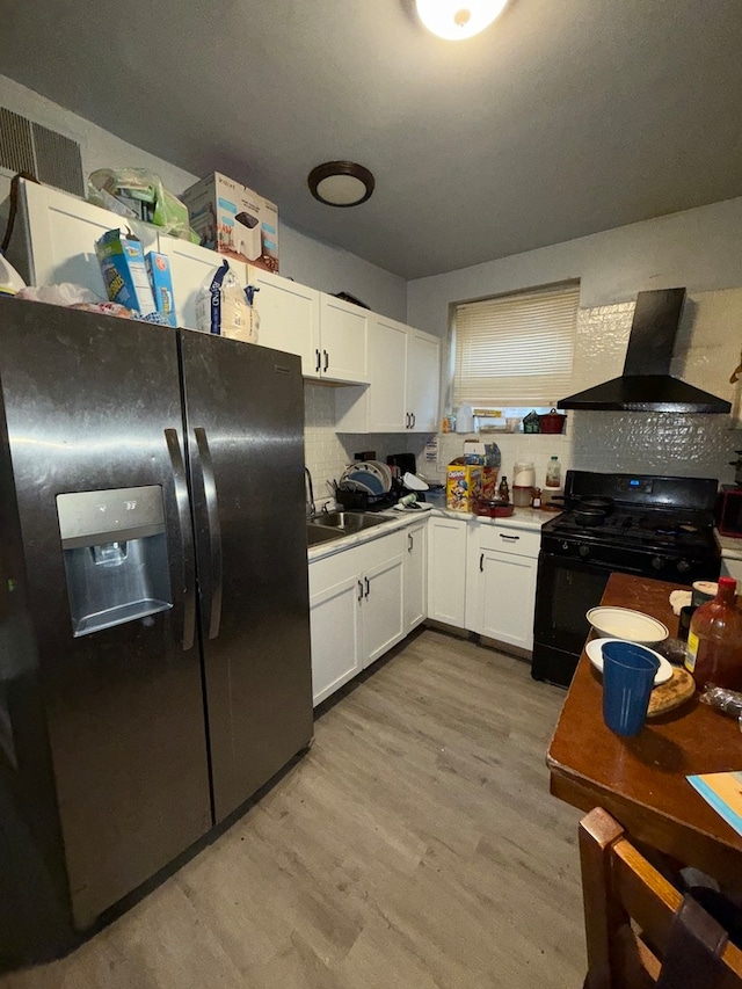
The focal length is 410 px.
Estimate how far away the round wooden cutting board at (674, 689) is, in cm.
88.1
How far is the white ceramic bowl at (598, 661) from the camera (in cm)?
98.6
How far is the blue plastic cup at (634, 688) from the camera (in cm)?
79.3
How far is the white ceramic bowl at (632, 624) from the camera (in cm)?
115.7
